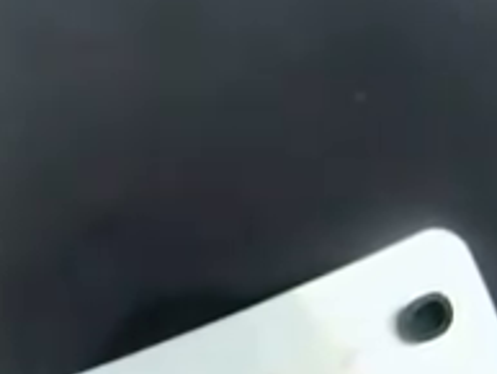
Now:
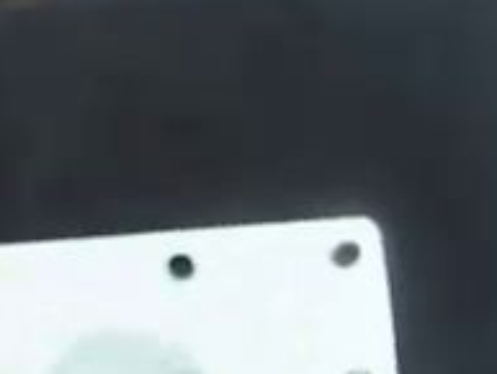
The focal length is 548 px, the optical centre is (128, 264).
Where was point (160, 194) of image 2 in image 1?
[46, 299]
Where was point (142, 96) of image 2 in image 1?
out of view
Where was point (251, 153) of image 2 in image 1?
[185, 168]
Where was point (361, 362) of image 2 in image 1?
out of view
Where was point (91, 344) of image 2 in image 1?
out of view
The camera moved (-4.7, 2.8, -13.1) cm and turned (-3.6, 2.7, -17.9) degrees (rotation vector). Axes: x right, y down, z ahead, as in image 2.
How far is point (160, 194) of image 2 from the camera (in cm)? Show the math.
Same point in image 1: (46, 299)
Lens distortion: small
Without the rotation = (46, 299) rotated by (3.6, -2.7, 17.9) degrees = (18, 234)
Parallax in x = 18 - 160 = -142 px
Pixels from centre = 18 - 128 = -110 px
Depth = (focal length * move right - pixels from centre * move ahead) / parallax = (548 * (-4.7) - (-110) * (-13.1)) / (-142) = (-2575.6 - 1441) / (-142) = -4016.6 / (-142) = 28.3 cm
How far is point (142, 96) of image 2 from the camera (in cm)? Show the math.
Same point in image 1: out of view, so can't triangulate
Estimated depth ≈ 29.7 cm
